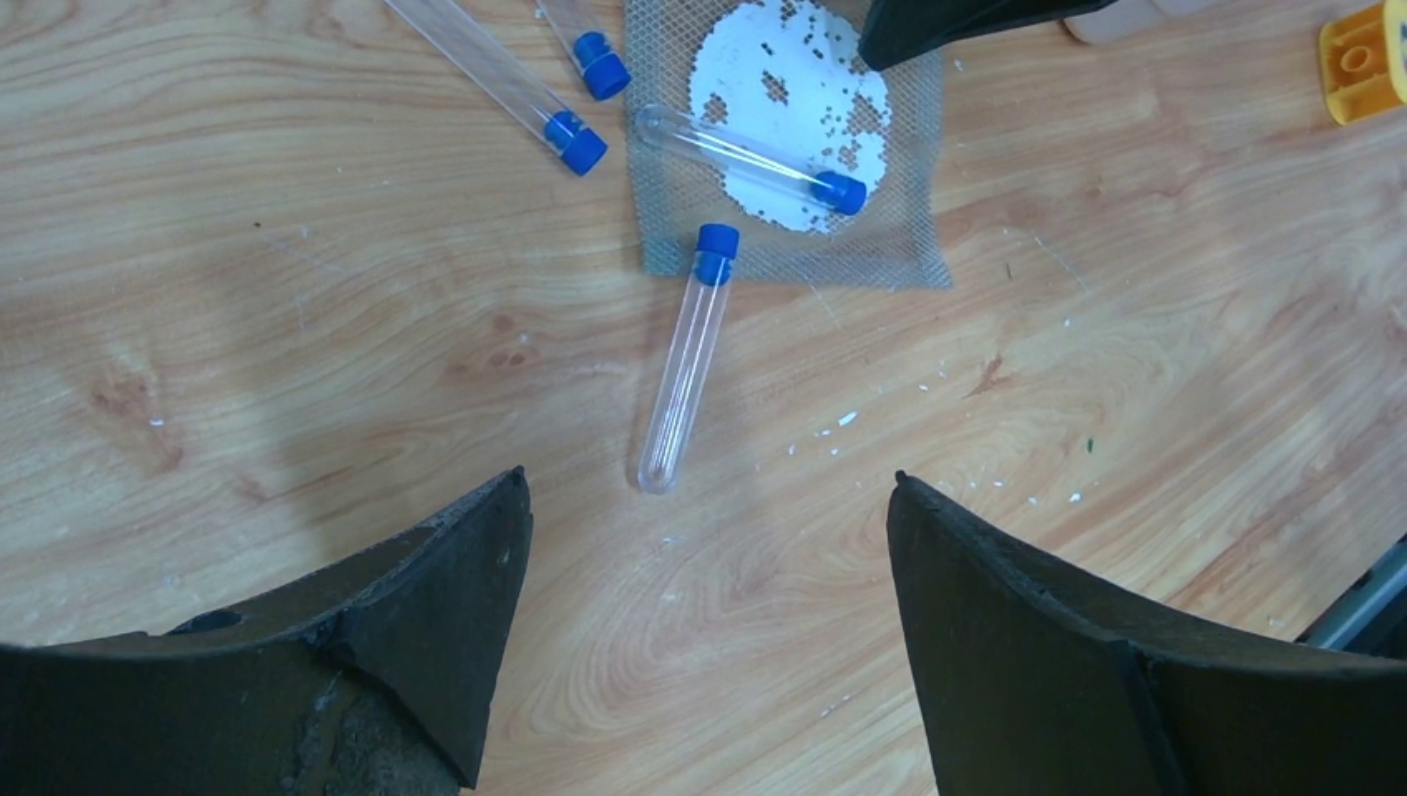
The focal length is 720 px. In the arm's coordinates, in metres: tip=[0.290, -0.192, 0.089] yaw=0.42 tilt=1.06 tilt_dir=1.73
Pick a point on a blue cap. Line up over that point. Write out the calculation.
Blue cap: pixel (837, 189)
Where the gripper would land: (602, 486)
Error right in the picture ≈ 0.077 m
Error up in the picture ≈ 0.104 m
Picture right, in the arm's axes = (cos(yaw), sin(yaw)) = (cos(0.42), sin(0.42)) = (0.913, 0.408)
Picture up, in the arm's axes = (-sin(yaw), cos(yaw)) = (-0.408, 0.913)
Move = error right × picture right + error up × picture up = 0.077 × (0.913, 0.408) + 0.104 × (-0.408, 0.913) = (0.028, 0.126) m
Target = tip + move = (0.290, -0.192) + (0.028, 0.126) = (0.318, -0.066) m
Distance to move = √(0.028² + 0.126²) = 0.129 m
Already lined up (within 0.02 m)? 0.129 ≥ 0.02, so no
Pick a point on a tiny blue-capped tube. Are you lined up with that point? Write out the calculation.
Tiny blue-capped tube: pixel (715, 249)
Where the gripper would land: (602, 486)
Error right in the picture ≈ 0.027 m
Error up in the picture ≈ 0.072 m
Picture right, in the arm's axes = (cos(yaw), sin(yaw)) = (cos(0.42), sin(0.42)) = (0.913, 0.408)
Picture up, in the arm's axes = (-sin(yaw), cos(yaw)) = (-0.408, 0.913)
Move = error right × picture right + error up × picture up = 0.027 × (0.913, 0.408) + 0.072 × (-0.408, 0.913) = (-0.005, 0.077) m
Target = tip + move = (0.290, -0.192) + (-0.005, 0.077) = (0.285, -0.115) m
Distance to move = √((-0.005)² + 0.077²) = 0.077 m
Lined up (within 0.02 m)? 0.077 ≥ 0.02, so no
